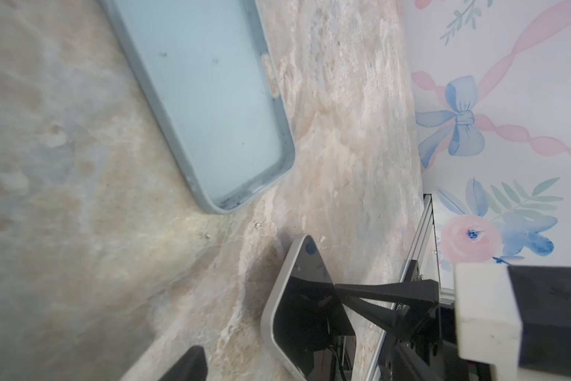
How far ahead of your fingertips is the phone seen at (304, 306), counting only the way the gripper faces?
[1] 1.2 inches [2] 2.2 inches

[2] 2.2 inches

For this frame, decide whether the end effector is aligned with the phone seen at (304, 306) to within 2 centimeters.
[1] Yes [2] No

[2] No

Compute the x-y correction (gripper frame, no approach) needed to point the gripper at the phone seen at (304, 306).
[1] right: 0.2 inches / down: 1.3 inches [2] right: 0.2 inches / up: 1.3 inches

[1] right: 0.2 inches / down: 1.3 inches

